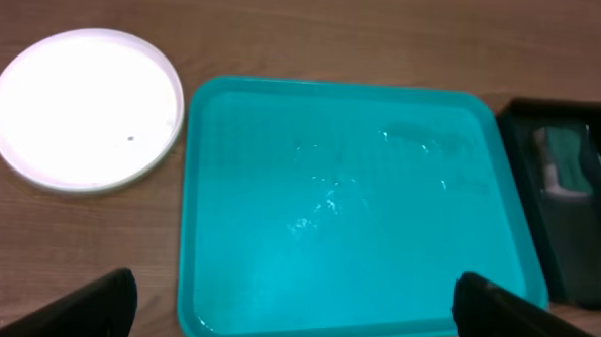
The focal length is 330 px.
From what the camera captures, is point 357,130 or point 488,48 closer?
point 357,130

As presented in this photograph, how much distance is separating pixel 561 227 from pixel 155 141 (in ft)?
1.697

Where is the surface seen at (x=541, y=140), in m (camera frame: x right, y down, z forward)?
(0.338, -0.039, 0.460)

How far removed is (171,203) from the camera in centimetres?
34.3

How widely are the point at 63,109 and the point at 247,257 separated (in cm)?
26.1

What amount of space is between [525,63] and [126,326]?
65.9 cm

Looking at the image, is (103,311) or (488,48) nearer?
(103,311)

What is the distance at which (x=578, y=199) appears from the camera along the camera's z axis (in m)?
0.448

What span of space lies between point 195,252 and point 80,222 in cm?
11.6

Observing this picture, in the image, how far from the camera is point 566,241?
423mm

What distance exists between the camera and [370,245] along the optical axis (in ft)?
1.217

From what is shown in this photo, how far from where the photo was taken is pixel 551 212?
1.430 feet

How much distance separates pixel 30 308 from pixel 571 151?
2.161 ft

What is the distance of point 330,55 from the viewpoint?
0.465m

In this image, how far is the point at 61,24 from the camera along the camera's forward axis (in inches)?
15.60

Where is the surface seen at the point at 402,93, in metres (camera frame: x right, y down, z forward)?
(0.140, -0.103, 0.452)

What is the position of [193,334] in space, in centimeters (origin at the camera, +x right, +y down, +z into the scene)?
(-9.8, 15.2, 29.6)

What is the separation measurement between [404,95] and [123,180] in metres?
0.363

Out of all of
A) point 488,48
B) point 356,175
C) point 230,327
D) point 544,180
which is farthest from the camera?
point 488,48

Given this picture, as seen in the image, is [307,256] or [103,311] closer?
[103,311]

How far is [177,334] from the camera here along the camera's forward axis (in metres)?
0.300

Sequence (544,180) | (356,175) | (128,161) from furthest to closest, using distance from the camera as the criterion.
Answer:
(544,180) > (356,175) > (128,161)

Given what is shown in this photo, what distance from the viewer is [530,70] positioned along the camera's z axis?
542 millimetres
